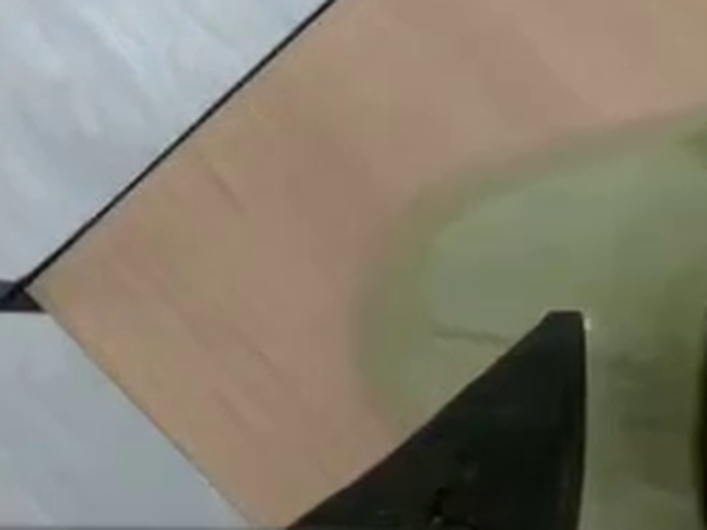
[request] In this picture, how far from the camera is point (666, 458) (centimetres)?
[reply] It's about 10.7 cm away.
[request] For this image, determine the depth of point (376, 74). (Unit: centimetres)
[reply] 25.0 cm or so.
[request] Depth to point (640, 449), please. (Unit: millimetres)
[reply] It's roughly 112 mm from the lens.
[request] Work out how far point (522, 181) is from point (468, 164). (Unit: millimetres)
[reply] About 15 mm, straight-line.
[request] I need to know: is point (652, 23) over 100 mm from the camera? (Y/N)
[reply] Y
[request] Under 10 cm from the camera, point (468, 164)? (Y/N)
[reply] N
